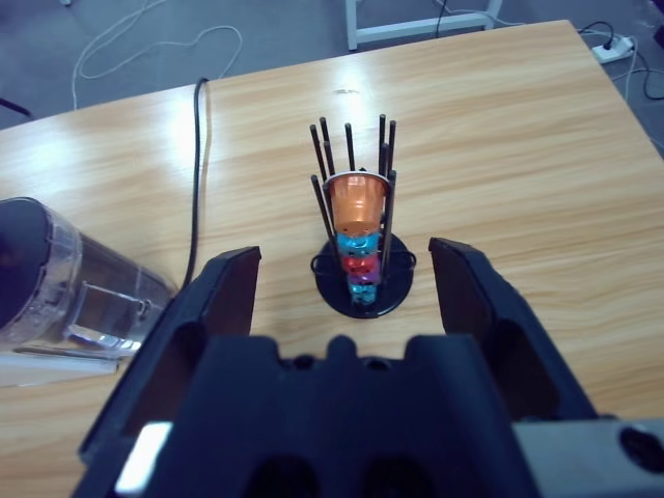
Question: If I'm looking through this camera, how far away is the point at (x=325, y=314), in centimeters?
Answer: 33.8 cm.

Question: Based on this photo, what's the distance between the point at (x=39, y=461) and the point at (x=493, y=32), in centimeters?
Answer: 81.3 cm.

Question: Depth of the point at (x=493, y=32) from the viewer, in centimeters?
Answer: 47.7 cm.

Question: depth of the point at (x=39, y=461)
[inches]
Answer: 12.0 in.

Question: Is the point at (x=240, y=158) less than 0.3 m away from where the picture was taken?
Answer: Nope.

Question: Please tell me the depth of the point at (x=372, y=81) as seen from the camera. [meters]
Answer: 0.458 m.

